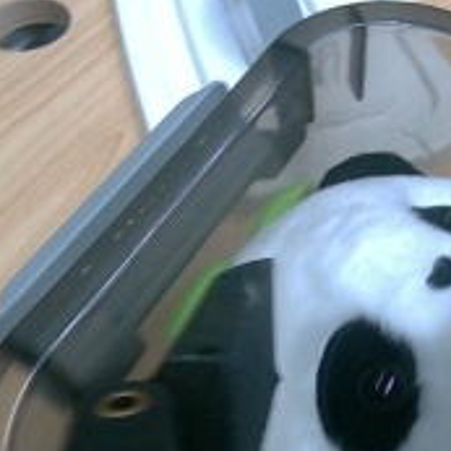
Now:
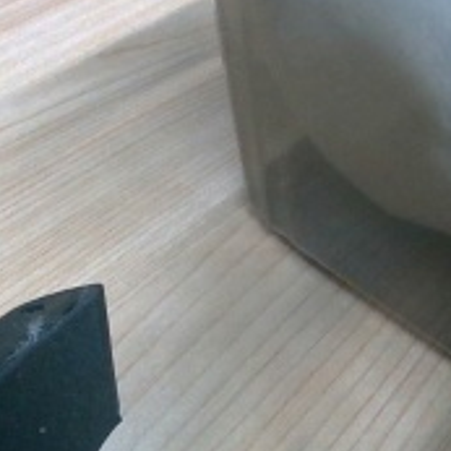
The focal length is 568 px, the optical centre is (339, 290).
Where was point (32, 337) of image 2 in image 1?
on the gripper
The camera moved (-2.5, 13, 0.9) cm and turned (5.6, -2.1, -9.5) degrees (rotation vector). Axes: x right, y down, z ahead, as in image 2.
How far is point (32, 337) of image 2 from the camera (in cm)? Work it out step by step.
In image 1: it moves with the camera, so can't triangulate
Depth ≈ 7.0 cm
